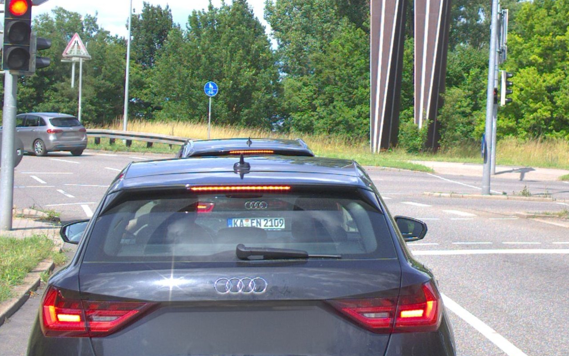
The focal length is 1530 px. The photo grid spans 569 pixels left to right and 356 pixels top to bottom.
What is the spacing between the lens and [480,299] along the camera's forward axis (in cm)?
1380

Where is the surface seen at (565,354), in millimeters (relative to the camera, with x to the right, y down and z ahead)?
(1929, 1206, 10484)

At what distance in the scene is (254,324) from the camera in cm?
583

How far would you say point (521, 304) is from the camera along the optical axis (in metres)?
13.6

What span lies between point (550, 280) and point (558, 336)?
4097 mm

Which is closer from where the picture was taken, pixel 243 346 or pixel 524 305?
pixel 243 346

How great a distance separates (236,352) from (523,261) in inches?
478

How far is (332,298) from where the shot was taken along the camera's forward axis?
5.68 m

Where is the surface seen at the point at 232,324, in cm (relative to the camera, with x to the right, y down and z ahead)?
(-20, 56, 584)

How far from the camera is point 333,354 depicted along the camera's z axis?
5.68 m

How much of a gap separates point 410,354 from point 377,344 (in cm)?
16

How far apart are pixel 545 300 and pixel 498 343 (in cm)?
288

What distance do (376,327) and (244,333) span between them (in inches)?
19.8

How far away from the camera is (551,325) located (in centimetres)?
1206

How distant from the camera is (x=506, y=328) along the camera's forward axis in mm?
11775

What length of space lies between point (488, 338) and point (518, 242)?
30.6 feet

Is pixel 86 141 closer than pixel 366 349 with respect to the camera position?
No

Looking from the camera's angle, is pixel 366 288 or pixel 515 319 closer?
pixel 366 288

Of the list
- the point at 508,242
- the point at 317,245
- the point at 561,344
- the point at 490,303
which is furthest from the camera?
the point at 508,242

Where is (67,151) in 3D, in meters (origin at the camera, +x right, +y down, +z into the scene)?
(-7.60, -0.94, 53.60)

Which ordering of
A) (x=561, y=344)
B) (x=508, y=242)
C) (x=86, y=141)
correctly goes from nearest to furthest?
(x=561, y=344) < (x=508, y=242) < (x=86, y=141)

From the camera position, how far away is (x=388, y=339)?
5.73 metres

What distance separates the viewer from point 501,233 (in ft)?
73.9
